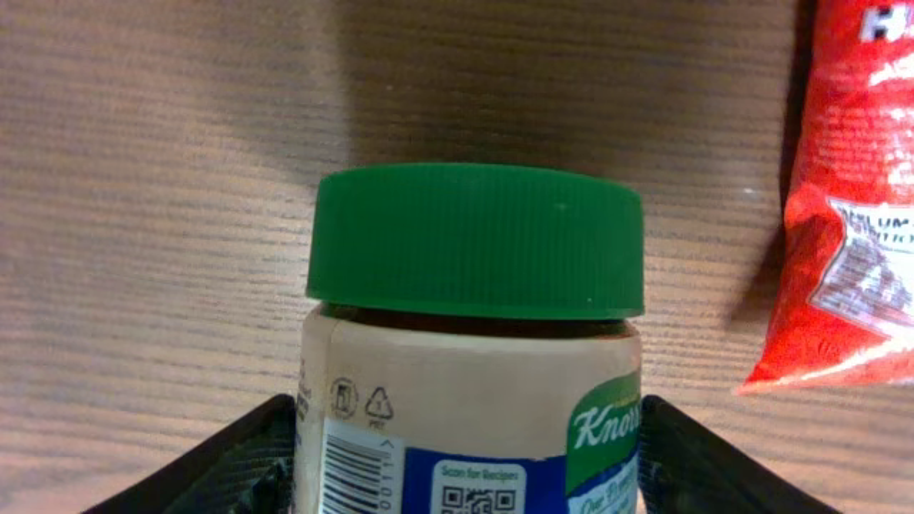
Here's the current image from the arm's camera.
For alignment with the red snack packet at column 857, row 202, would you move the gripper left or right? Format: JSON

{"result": "right"}

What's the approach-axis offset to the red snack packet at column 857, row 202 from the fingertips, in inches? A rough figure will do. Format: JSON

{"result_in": 1}

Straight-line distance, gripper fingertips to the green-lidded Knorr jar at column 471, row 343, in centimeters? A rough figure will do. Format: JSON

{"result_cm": 4}

